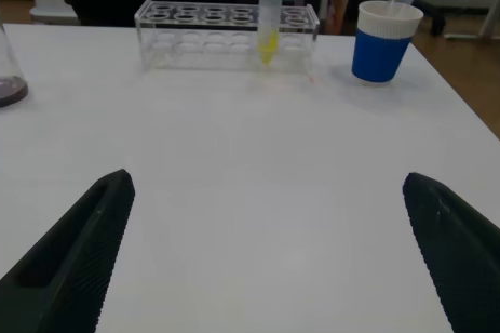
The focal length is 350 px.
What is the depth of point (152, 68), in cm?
50.3
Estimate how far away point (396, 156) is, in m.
0.370
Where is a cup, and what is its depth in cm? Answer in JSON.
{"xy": [388, 23], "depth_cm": 41.9}
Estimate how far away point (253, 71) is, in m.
0.503
